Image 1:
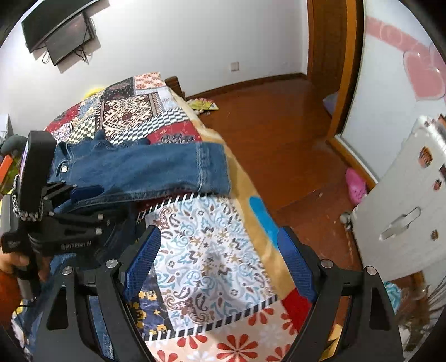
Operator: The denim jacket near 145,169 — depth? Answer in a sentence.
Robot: The distance between the lens and the denim jacket near 145,169 is 9.5 in.
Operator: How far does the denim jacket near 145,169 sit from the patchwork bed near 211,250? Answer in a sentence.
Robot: A string stretched from the patchwork bed near 211,250 to the denim jacket near 145,169 would measure 6.0 in.
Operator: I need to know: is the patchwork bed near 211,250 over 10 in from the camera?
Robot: no
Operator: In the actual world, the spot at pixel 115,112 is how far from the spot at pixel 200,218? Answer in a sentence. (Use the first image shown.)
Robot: Measured in 3D, the distance from the spot at pixel 115,112 to the spot at pixel 200,218 is 19.9 in.
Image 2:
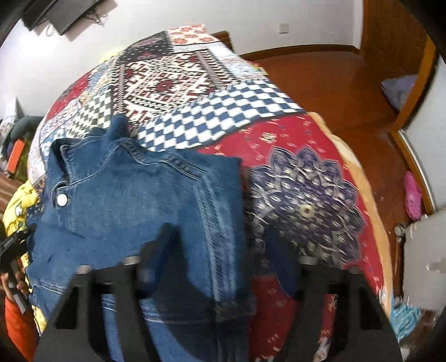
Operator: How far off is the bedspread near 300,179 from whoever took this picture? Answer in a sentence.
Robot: The distance between the lens and the bedspread near 300,179 is 5.0 in.
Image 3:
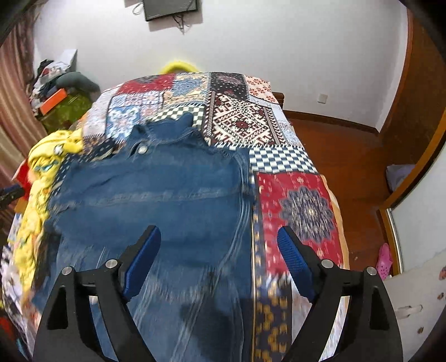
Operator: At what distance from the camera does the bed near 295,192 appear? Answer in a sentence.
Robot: Measured from the camera, the bed near 295,192 is 11.8 in away.
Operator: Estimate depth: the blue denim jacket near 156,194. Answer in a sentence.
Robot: The z-distance from the camera to the blue denim jacket near 156,194 is 11.3 in.
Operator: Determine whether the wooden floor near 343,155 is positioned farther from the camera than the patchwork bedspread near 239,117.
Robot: yes
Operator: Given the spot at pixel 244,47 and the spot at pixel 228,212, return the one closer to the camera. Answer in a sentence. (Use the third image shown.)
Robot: Comparing the spot at pixel 244,47 and the spot at pixel 228,212, the smaller distance from the camera belongs to the spot at pixel 228,212.
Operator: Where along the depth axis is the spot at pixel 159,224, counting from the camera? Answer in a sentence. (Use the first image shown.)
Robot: The spot at pixel 159,224 has a depth from the camera of 7.8 in.
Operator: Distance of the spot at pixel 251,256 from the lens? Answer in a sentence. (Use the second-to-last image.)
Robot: The camera depth at the spot at pixel 251,256 is 4.4 in.
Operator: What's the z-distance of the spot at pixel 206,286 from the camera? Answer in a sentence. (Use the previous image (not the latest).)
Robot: Seen from the camera, the spot at pixel 206,286 lies at a depth of 3.4 in.
